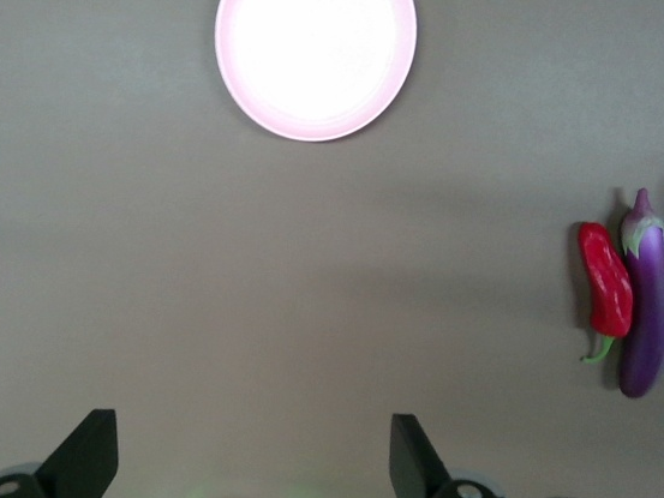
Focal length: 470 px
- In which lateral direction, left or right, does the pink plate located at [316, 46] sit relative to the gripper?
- That's right.
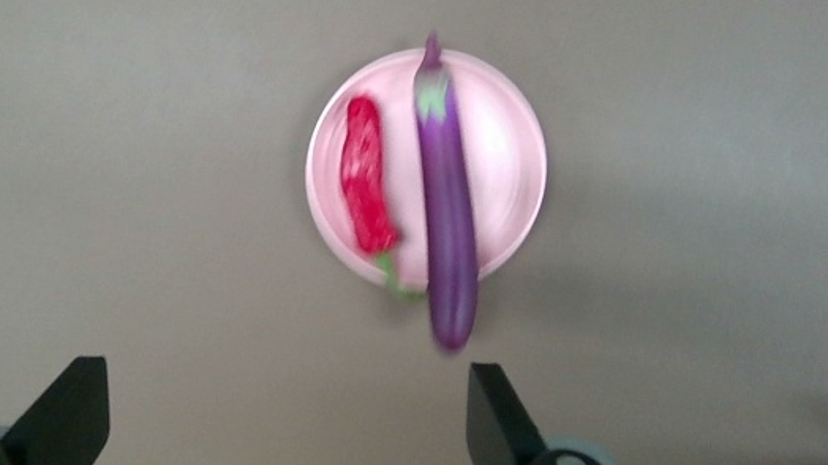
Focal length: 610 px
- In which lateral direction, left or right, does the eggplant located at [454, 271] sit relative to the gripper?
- That's right.
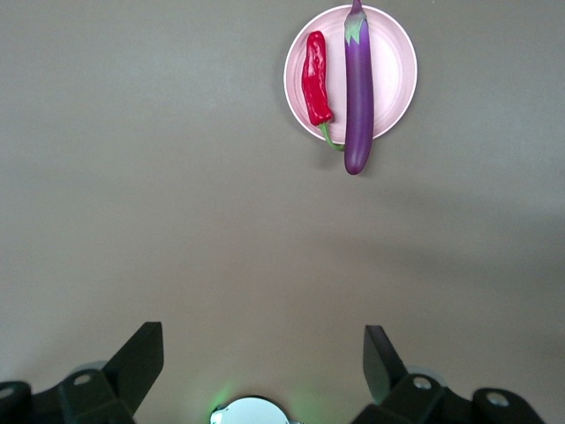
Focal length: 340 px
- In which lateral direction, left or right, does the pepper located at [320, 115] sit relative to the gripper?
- That's right.
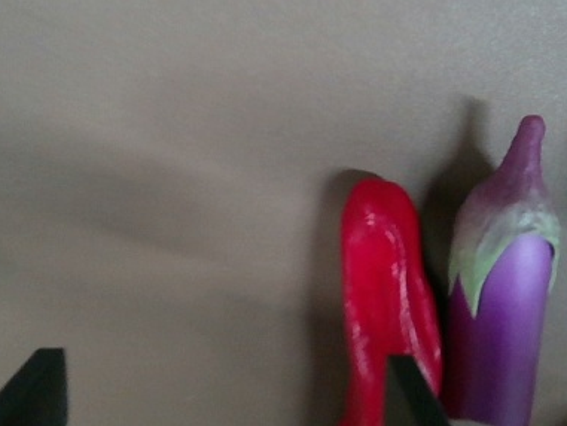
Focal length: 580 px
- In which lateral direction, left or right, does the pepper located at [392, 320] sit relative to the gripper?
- That's right.
